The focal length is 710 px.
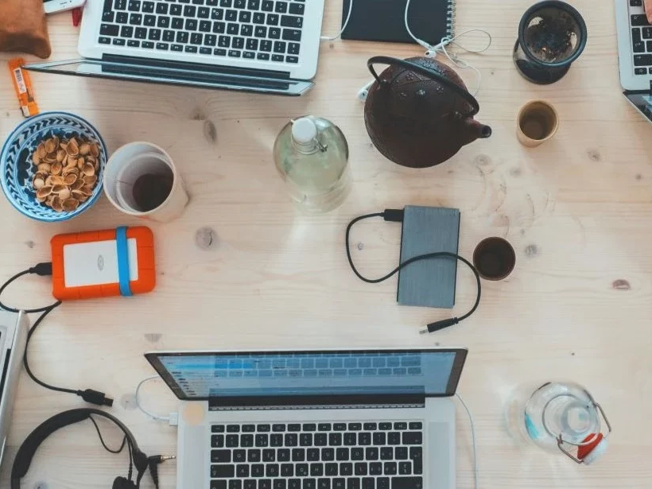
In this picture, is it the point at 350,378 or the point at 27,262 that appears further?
the point at 27,262

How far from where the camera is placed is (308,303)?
41.4 inches

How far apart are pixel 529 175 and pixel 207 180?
486 millimetres

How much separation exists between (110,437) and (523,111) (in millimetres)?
761

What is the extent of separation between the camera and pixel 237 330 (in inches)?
41.6

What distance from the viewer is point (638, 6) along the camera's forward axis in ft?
3.27

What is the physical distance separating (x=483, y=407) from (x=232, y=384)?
356 millimetres

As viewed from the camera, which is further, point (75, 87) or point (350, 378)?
point (75, 87)

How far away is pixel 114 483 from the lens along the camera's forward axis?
1.02 meters

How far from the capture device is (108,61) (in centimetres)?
106

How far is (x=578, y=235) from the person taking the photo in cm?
102

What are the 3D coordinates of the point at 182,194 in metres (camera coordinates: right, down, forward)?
(-0.20, -0.07, 1.04)

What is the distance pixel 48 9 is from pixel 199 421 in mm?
649

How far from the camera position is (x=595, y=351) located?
998mm

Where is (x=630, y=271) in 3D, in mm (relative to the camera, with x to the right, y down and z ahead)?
(453, 40, 1008)

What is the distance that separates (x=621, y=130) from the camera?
104cm

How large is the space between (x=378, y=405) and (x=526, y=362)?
0.74 feet

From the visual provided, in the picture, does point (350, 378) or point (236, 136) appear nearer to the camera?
point (350, 378)

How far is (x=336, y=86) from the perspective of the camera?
108 cm

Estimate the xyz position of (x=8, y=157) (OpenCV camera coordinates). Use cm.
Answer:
(-43, -12, 102)

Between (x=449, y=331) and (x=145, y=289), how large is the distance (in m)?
0.45
